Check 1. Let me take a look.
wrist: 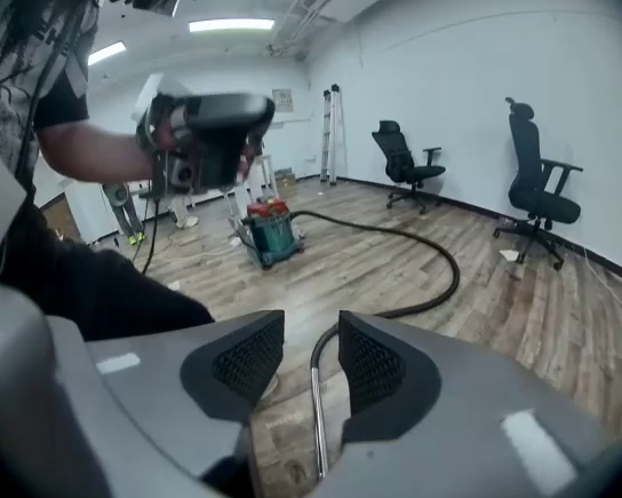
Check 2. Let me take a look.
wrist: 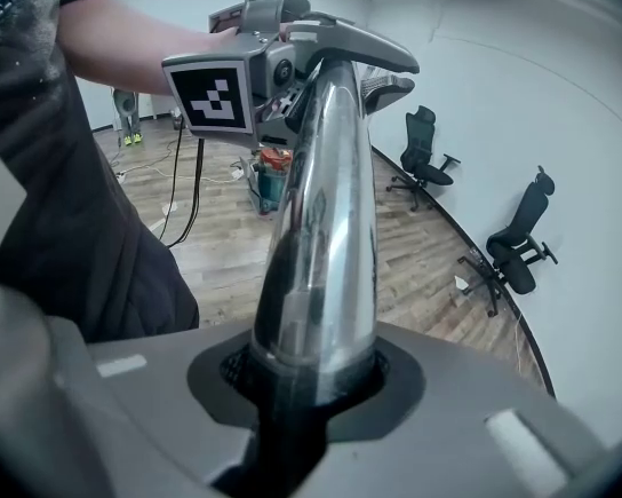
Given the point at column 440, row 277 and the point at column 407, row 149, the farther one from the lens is the point at column 407, row 149.
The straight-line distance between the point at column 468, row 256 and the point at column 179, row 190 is 9.9 ft.
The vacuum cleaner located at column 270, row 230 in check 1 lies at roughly 3.7 ft from the camera.
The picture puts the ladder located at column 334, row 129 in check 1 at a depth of 9.2 ft.
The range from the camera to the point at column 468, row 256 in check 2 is 5.1 ft.
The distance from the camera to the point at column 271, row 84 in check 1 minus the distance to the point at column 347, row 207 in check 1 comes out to 2.2 ft.
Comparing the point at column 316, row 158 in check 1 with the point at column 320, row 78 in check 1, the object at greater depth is the point at column 316, row 158 in check 1.
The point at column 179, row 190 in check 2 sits 4.1 ft from the camera.
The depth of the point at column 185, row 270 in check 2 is 3.0 ft.
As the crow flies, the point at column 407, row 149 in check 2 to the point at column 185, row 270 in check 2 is 8.0 ft.
